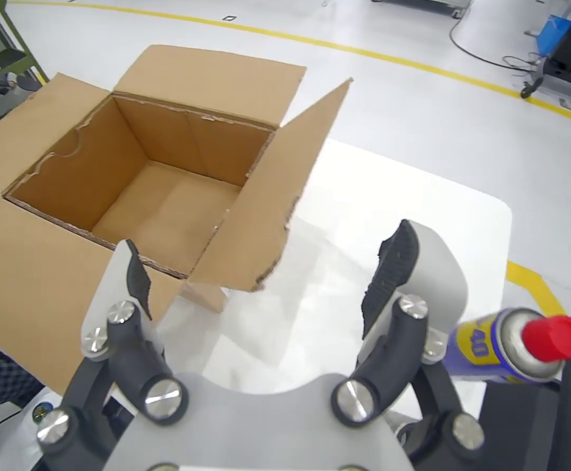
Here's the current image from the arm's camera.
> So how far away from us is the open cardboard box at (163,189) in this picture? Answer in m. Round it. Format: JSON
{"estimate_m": 0.48}
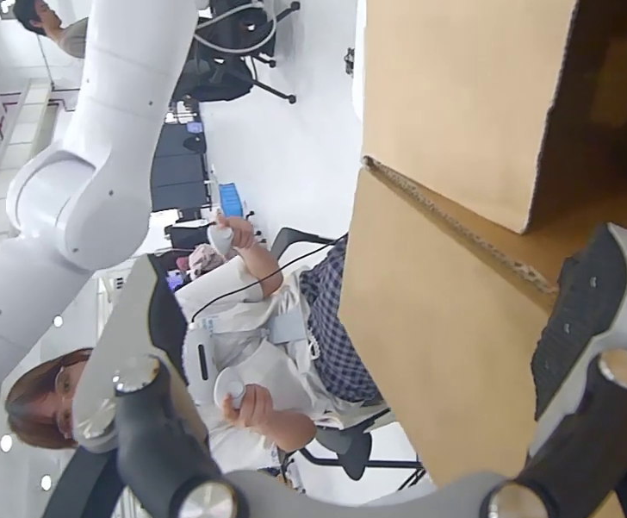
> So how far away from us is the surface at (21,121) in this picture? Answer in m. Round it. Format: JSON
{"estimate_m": 5.77}
